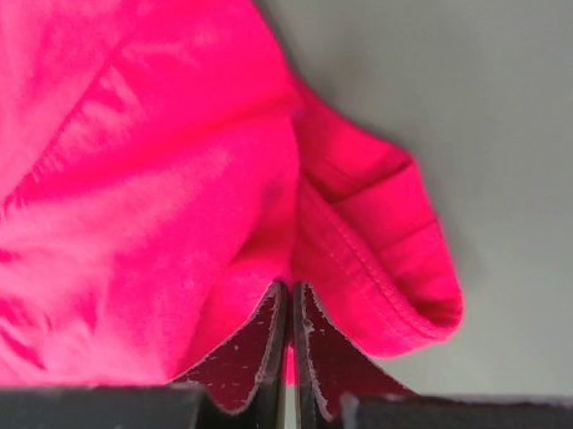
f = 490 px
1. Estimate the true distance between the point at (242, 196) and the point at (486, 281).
8.8 centimetres
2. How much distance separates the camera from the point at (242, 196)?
16.1 centimetres
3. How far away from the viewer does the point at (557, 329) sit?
16.4 centimetres
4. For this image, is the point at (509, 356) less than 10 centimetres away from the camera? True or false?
false
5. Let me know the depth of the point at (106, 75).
17.1 centimetres
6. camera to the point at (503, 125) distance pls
15.0 centimetres
